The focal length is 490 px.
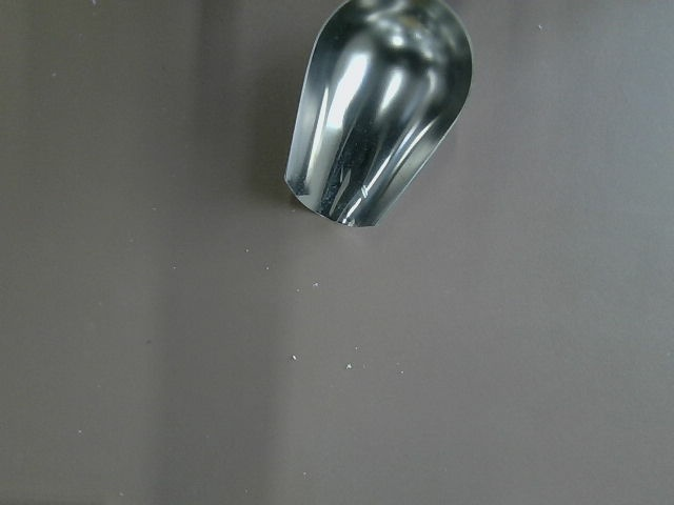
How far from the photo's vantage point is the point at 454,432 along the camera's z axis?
1.146 ft

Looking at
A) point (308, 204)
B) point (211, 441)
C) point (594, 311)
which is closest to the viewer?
point (308, 204)

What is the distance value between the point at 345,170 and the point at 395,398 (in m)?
0.17

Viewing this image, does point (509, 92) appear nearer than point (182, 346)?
Yes

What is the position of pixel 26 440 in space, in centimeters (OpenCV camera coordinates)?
(-23.7, 14.4, 36.8)

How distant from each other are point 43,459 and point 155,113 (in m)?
0.27

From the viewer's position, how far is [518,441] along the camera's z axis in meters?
0.35

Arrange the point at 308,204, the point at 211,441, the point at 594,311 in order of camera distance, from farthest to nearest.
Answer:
the point at 211,441, the point at 594,311, the point at 308,204

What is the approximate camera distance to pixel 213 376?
1.166ft

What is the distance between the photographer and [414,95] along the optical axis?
0.30 meters

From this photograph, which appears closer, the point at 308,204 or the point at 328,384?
the point at 308,204

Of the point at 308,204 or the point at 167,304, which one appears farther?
the point at 167,304

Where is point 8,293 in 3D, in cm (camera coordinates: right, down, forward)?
(-24.3, 3.1, 35.8)

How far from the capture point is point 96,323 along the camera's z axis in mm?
357

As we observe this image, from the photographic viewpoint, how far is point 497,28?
1.058 feet

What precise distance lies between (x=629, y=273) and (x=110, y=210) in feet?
1.20

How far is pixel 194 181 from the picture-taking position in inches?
13.50

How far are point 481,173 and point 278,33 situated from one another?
168mm

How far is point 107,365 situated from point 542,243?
1.062 feet

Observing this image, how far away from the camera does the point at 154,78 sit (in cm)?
33.8

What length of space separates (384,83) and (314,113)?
0.153ft

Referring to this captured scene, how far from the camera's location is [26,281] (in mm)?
356

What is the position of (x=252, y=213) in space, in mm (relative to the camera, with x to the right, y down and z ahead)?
(-61, -27, 343)
